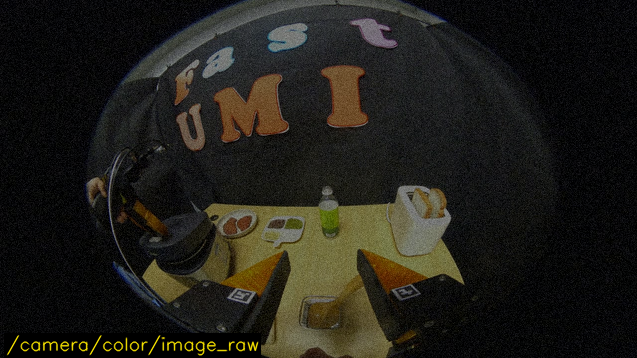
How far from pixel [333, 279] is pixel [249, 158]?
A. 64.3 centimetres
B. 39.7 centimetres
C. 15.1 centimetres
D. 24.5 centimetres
A
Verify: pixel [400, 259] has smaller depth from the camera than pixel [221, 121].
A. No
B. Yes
B
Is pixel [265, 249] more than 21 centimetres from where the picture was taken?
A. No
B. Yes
B
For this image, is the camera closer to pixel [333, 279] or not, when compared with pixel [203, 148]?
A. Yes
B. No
A
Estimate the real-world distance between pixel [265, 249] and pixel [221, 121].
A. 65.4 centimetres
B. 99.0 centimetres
A
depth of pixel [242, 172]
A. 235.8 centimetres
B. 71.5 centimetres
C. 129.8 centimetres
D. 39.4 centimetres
B
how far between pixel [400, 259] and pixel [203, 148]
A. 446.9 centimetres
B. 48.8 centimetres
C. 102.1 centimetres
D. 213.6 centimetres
C
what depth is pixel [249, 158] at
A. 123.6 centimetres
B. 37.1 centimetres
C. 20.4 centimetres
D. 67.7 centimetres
D
